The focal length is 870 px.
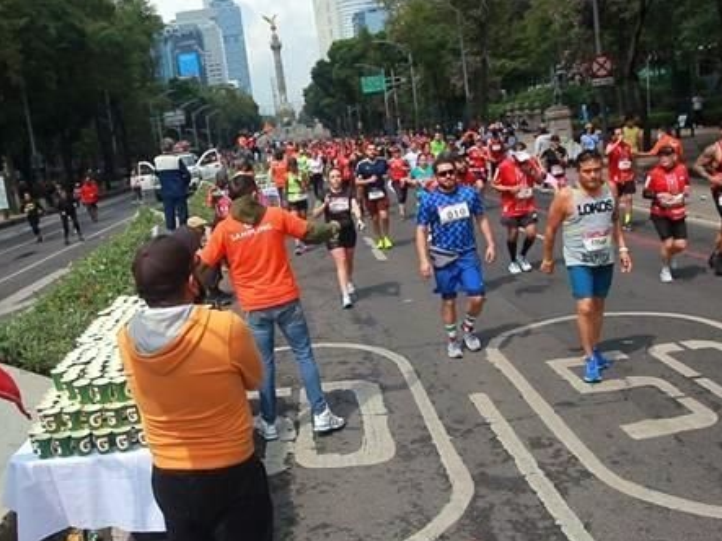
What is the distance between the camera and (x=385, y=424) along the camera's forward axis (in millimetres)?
6310

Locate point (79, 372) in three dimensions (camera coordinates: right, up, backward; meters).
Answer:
(-1.43, -0.52, -4.31)

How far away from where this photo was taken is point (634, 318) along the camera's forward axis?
880 centimetres

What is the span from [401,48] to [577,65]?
27808 millimetres

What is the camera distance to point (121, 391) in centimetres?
408

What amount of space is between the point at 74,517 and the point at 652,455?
340 cm

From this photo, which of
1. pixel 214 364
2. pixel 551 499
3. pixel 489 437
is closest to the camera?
pixel 214 364

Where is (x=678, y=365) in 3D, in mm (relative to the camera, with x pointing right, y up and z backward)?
(2537, -770, -7130)

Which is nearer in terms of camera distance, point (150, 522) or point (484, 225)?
point (150, 522)

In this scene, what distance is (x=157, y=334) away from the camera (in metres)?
2.98

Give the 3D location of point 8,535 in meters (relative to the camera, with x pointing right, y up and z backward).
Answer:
(-1.87, -1.41, -4.48)

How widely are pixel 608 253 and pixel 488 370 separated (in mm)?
1410

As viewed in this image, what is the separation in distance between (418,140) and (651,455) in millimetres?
23504

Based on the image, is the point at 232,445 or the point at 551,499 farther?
the point at 551,499

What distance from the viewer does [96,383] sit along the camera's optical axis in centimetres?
409

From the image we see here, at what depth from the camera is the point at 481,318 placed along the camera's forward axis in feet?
30.7

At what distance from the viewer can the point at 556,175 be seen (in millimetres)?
9397

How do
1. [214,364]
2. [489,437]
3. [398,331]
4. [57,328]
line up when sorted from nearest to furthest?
1. [214,364]
2. [489,437]
3. [57,328]
4. [398,331]

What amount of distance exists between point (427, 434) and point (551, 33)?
42.3 metres

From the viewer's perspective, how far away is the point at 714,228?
14.7 metres

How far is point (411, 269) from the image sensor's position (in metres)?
13.0

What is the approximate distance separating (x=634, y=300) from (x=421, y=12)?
176ft

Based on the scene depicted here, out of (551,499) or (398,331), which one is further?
(398,331)
